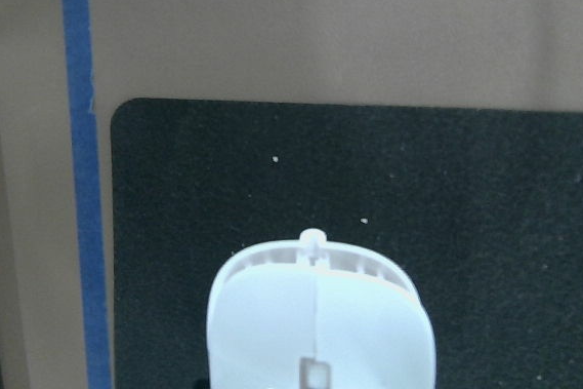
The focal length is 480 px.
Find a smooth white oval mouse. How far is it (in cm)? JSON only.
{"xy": [311, 312], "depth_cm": 13.1}
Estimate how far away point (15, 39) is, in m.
0.17
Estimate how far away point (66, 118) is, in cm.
17.1
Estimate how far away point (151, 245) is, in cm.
17.2
